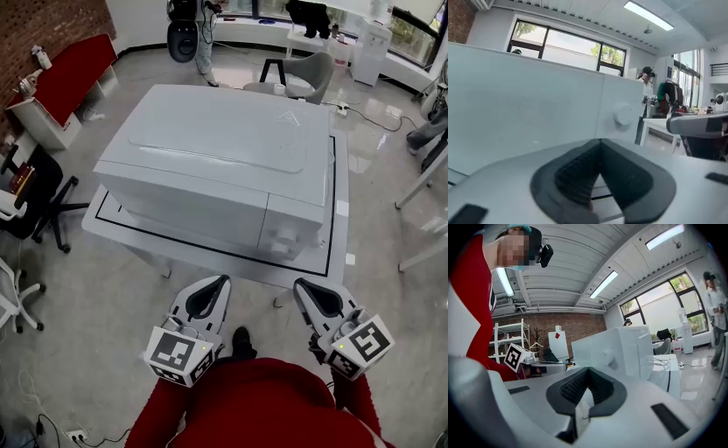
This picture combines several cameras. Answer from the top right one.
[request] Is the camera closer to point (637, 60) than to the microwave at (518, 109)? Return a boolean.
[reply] False
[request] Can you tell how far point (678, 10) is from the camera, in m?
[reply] 1.305 m
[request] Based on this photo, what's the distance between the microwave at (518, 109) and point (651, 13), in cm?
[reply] 242.0 cm
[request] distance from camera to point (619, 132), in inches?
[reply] 9.6 in
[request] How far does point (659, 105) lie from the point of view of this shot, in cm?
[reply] 403.4 cm
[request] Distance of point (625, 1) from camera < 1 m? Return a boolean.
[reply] False
